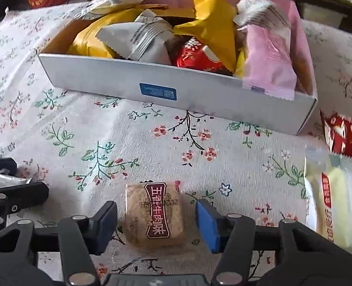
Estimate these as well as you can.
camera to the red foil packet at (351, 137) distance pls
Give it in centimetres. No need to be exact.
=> 17 cm
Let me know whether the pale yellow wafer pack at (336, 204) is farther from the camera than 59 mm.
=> yep
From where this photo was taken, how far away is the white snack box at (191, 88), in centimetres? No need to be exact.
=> 19 cm
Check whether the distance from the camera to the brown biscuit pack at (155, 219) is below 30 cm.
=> yep
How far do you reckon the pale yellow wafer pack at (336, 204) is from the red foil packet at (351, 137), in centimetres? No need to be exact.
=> 6 cm
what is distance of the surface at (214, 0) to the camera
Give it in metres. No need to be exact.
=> 0.24 m
